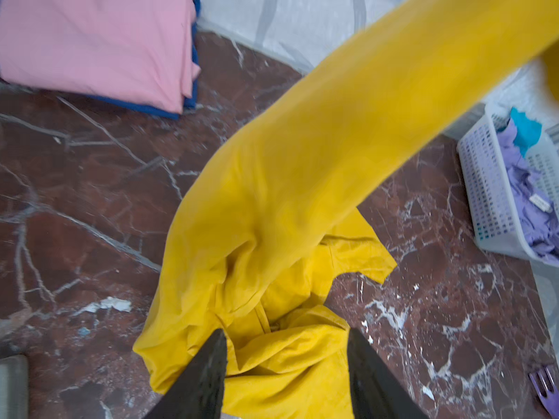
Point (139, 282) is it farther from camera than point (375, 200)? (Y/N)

N

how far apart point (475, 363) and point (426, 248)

21.5 centimetres

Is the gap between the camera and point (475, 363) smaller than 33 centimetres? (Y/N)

N

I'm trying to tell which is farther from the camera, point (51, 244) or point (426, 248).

Point (426, 248)

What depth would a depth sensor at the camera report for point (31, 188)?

29.1 centimetres

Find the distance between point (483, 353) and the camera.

45.1 centimetres

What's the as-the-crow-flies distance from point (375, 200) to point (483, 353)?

35.1 centimetres

